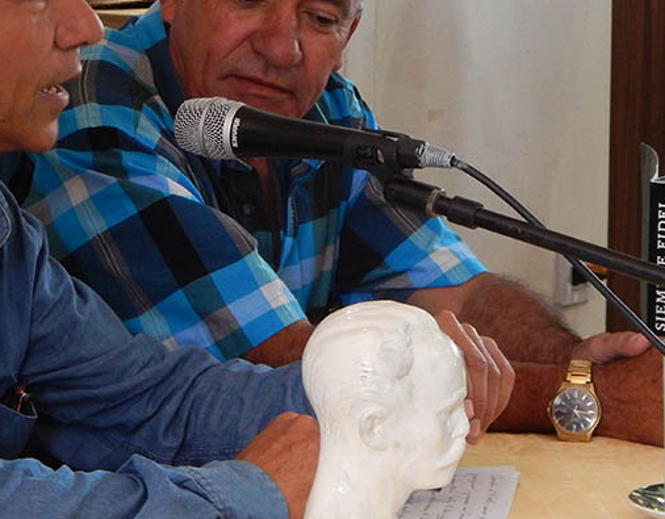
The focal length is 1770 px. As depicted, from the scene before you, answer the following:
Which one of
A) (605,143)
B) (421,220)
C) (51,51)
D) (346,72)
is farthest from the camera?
(605,143)

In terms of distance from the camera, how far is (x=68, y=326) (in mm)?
1719

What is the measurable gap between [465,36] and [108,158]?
4.98ft

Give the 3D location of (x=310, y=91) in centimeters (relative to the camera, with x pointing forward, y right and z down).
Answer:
(225, -3, -21)

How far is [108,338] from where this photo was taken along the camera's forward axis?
1749 mm

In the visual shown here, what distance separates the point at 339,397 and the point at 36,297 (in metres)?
0.53

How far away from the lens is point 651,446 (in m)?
1.76

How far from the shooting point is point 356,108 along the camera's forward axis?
245cm

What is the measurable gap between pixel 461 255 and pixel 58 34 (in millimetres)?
908

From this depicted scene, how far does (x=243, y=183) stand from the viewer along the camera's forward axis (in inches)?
86.6

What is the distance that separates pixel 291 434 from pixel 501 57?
2.11 meters

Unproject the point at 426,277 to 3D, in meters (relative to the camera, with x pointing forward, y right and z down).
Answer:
(2.35, 0.12, 0.02)

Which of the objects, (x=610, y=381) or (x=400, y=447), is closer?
(x=400, y=447)

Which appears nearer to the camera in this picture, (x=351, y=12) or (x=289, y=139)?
(x=289, y=139)

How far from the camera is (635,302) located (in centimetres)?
309

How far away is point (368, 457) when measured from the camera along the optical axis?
127 centimetres

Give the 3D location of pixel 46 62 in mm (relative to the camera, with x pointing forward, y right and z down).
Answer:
(1606, -261, -180)

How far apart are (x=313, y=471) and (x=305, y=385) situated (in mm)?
207

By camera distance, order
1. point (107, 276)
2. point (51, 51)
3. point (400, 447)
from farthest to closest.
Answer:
1. point (107, 276)
2. point (51, 51)
3. point (400, 447)

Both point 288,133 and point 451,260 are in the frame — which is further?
point 451,260

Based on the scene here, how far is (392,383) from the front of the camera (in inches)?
49.7

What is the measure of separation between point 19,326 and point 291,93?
652 millimetres

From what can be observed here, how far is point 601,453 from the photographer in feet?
5.66
